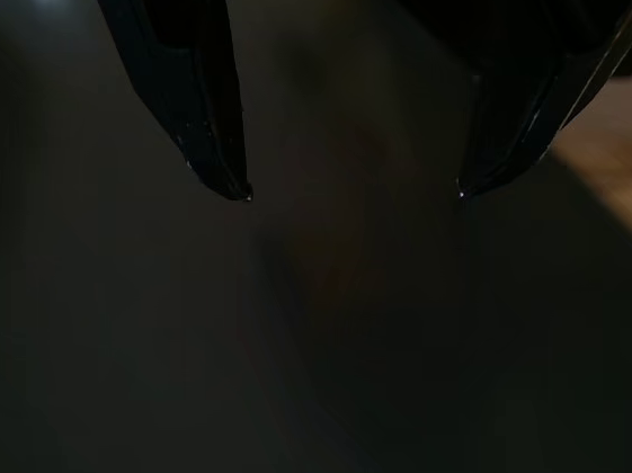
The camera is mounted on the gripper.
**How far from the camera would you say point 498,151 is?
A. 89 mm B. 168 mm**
A

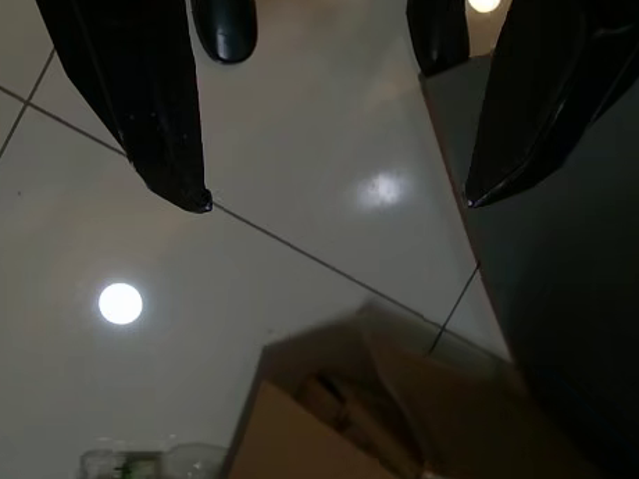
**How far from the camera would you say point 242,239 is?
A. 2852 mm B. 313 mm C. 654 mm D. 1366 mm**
C

